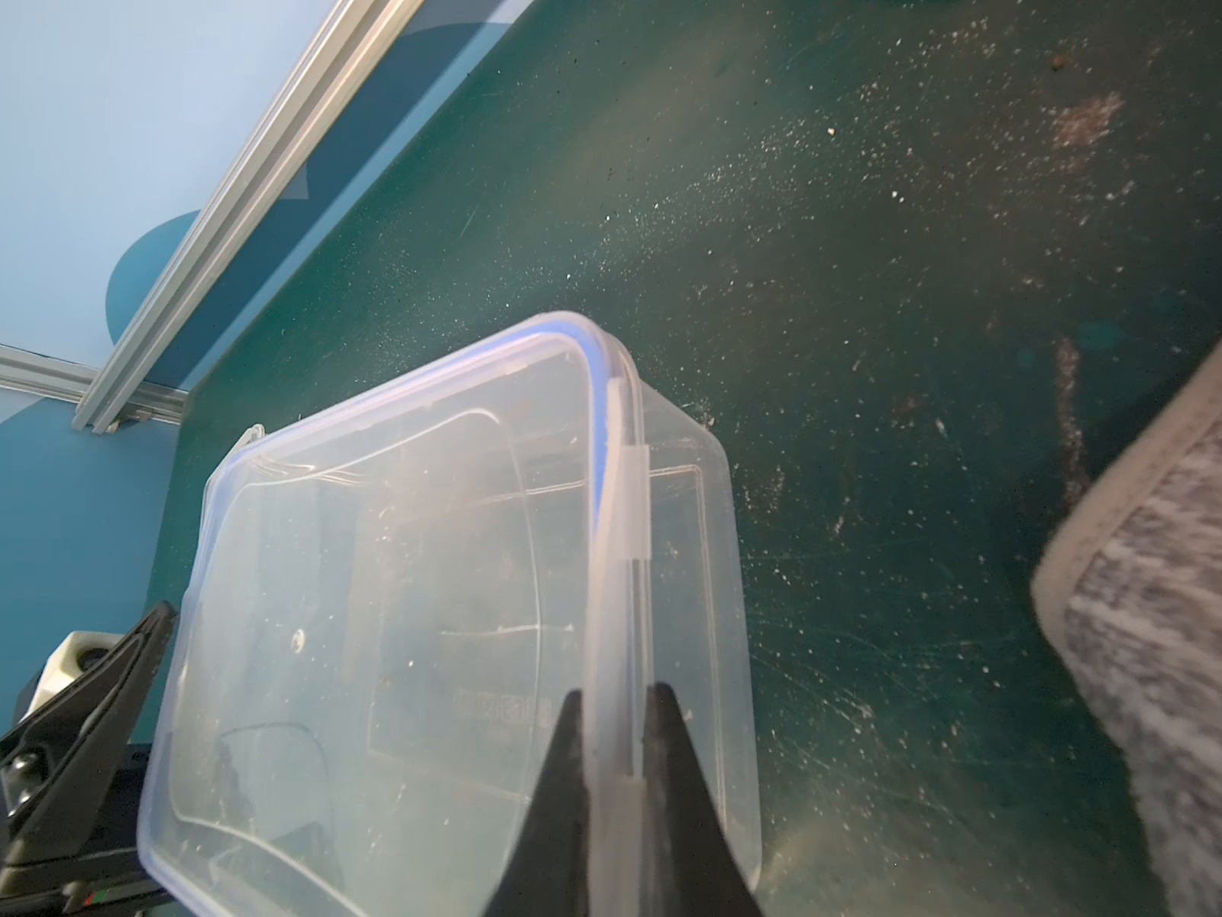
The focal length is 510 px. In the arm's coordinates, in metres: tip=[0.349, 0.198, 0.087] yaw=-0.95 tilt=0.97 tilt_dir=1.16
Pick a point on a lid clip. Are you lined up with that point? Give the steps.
Lid clip: at (629, 509)
Spot straight below the gripper: (764, 683)
Gap right in the image ≈ 0.008 m, ignoring height (the point only appears left of the landing spot because of the viewpoint)
Gap up in the image ≈ 0.037 m
Image right, in the arm's axes = (cos(yaw), sin(yaw)) = (cos(-0.95), sin(-0.95)) = (0.582, -0.813)
Image up, in the arm's axes = (-sin(yaw), cos(yaw)) = (0.813, 0.582)
Move = gap right · image right + gap up · image up = 0.008 · (0.582, -0.813) + 0.037 · (0.813, 0.582) = (0.035, 0.015) m
Target = tip + move = (0.349, 0.198) + (0.035, 0.015) = (0.384, 0.213) m
Distance to move = √(0.035² + 0.015²) = 0.038 m
Lined up (within 0.02 m)? 0.038 ≥ 0.02, so no
